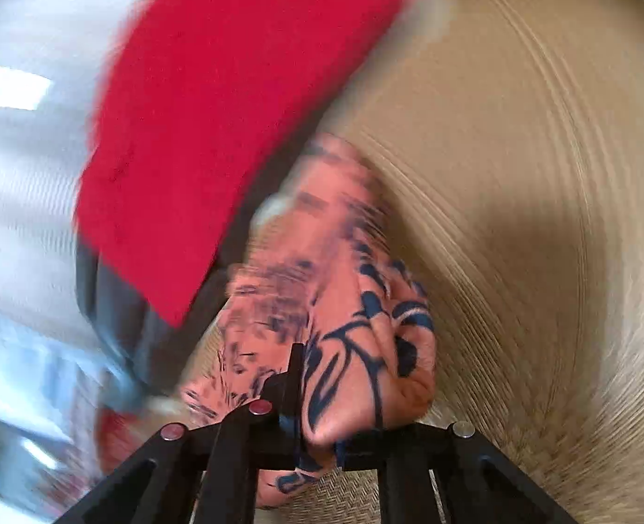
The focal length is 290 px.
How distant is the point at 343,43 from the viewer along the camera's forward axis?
1.023 feet

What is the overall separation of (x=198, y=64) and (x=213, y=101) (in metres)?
0.09

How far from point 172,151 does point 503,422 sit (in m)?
0.59

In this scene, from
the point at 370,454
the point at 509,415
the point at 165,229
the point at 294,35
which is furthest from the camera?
the point at 165,229

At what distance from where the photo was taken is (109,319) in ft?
2.57

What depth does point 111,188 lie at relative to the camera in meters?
0.53

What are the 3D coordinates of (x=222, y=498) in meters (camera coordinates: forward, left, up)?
(0.043, 0.021, -0.051)

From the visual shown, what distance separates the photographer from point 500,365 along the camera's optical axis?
135 mm

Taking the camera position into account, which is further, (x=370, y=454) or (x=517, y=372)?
(x=517, y=372)

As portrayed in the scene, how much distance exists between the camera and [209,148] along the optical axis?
17.01 inches

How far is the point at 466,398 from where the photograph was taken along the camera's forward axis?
0.14 m

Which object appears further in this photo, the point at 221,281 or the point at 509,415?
the point at 221,281

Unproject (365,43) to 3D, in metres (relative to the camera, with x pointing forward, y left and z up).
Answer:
(0.301, -0.064, 0.295)

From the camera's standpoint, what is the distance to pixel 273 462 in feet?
0.22

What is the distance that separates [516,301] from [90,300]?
1159 mm

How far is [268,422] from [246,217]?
42.1 centimetres

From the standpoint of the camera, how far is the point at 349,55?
0.32m
